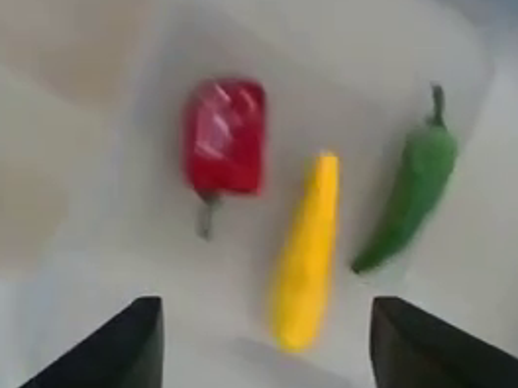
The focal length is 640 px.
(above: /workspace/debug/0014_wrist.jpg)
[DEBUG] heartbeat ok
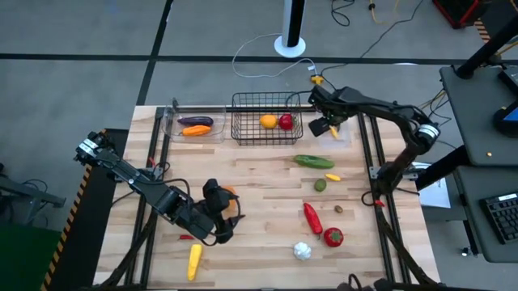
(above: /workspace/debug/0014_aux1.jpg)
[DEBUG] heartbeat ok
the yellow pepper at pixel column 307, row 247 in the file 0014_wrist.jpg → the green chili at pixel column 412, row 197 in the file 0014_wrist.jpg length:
1.5 inches
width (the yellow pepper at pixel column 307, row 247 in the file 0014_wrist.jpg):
0.6 inches
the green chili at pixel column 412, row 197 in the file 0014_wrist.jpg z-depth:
8.1 inches
